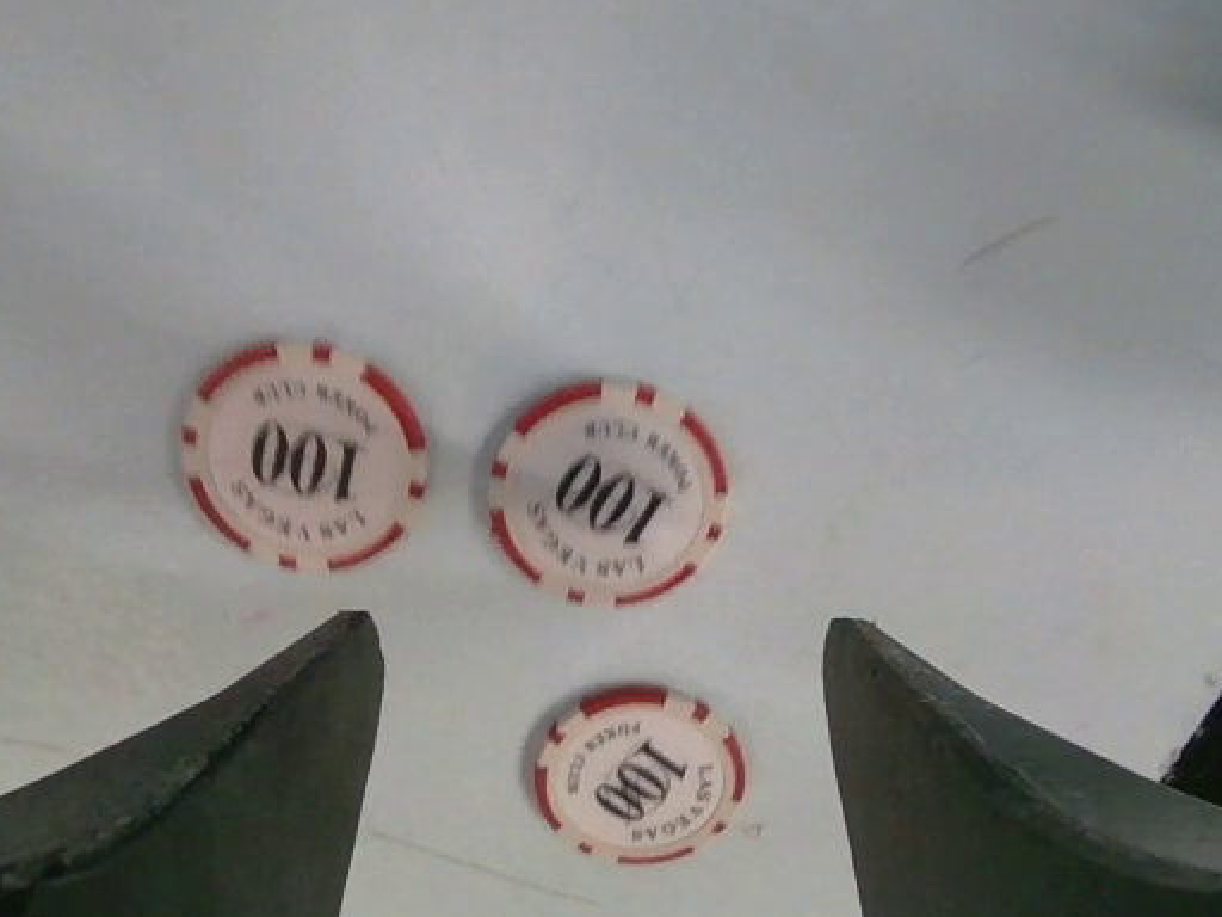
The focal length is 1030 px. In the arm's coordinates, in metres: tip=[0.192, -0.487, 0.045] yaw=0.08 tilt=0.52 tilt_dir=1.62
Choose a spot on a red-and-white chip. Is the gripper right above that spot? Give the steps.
Red-and-white chip: at (301, 438)
Spot straight below the gripper: (590, 551)
Gap right in the picture ≈ -0.047 m
Gap up in the picture ≈ 0.021 m
Picture right, in the arm's axes = (cos(yaw), sin(yaw)) = (cos(0.08), sin(0.08)) = (0.997, 0.080)
Picture up, in the arm's axes = (-sin(yaw), cos(yaw)) = (-0.080, 0.997)
Move = gap right × picture right + gap up × picture up = -0.047 × (0.997, 0.080) + 0.021 × (-0.080, 0.997) = (-0.049, 0.017) m
Goal = tip + move = (0.192, -0.487) + (-0.049, 0.017) = (0.143, -0.470) m
Distance to move = √((-0.049)² + 0.017²) = 0.052 m
Lined up (within 0.02 m)? 0.052 ≥ 0.02, so no
